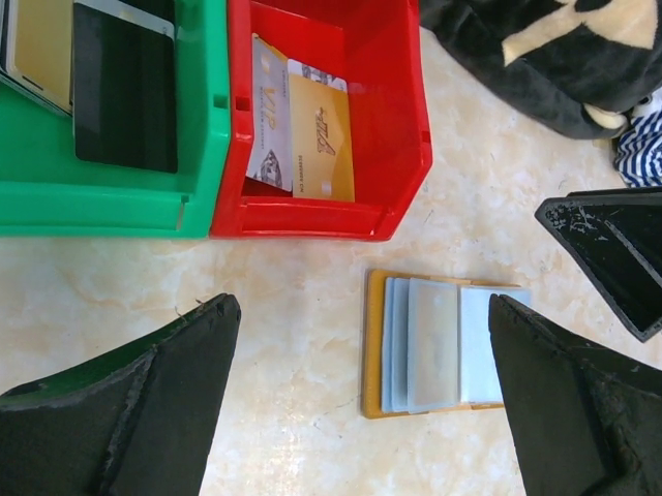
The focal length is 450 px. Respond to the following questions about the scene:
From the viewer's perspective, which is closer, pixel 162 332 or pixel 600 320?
pixel 162 332

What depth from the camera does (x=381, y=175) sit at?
0.974ft

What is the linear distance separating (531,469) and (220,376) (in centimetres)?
8.9

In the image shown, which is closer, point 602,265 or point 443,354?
point 602,265

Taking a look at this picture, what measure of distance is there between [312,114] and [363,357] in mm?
172

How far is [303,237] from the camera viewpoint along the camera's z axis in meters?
0.277

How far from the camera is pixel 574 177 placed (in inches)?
18.26

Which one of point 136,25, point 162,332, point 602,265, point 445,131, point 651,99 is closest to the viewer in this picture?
point 162,332

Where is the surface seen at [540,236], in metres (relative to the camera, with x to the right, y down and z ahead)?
(0.206, -0.012, 0.424)

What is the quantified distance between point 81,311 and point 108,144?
89mm

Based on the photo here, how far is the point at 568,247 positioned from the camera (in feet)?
0.697

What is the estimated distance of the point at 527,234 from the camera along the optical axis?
414 mm

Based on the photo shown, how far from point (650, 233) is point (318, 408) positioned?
215mm

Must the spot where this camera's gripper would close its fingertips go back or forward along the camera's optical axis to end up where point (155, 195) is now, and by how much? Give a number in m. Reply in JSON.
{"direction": "forward", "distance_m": 0.074}

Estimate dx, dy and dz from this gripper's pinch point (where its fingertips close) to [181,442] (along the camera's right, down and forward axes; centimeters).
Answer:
(-4.5, 2.6, -4.4)

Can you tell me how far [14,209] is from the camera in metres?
0.201

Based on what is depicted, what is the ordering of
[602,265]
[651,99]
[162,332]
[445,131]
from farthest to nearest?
[651,99] → [445,131] → [602,265] → [162,332]

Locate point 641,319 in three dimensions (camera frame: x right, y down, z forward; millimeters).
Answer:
(135, 31, 184)

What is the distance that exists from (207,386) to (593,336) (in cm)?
44.4

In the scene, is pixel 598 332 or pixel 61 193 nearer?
pixel 61 193

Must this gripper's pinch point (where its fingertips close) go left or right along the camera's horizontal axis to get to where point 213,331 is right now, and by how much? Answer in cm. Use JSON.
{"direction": "left", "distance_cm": 4.3}

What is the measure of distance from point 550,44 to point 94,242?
1.284 ft

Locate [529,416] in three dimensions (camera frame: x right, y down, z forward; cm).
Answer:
(5.0, 4.3, 11.0)

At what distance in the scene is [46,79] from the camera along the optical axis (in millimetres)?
219

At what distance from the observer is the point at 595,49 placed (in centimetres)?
37.6

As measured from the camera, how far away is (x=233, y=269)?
28.1cm

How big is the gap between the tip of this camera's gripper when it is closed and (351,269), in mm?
171
